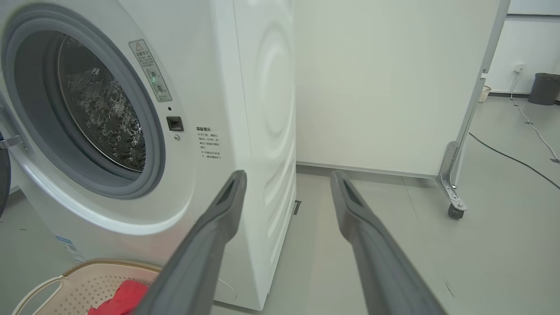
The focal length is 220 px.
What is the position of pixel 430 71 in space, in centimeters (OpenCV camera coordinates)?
(52.0, -34.3, 71.0)

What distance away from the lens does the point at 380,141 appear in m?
0.87

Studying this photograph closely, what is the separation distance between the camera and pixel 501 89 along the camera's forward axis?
243.6cm

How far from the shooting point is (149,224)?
1.472 feet

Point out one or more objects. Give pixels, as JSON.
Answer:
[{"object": "cable", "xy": [503, 152]}, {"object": "dark bin", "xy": [544, 87]}]

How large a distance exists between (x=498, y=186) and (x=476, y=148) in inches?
18.01

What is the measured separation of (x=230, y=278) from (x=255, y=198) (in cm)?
20.2

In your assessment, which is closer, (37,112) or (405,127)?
(37,112)

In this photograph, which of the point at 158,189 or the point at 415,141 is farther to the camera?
the point at 415,141

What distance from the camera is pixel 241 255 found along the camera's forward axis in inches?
16.02

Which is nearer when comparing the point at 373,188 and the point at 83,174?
the point at 83,174

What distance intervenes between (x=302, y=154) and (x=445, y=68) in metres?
0.59

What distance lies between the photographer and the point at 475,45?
64.0cm

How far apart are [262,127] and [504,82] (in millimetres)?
3543

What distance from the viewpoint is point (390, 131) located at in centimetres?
83.7

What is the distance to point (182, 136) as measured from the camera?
32.2cm

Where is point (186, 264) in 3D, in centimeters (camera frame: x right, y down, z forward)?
(-2.7, 2.7, 6.3)

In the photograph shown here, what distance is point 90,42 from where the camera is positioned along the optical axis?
0.28 metres
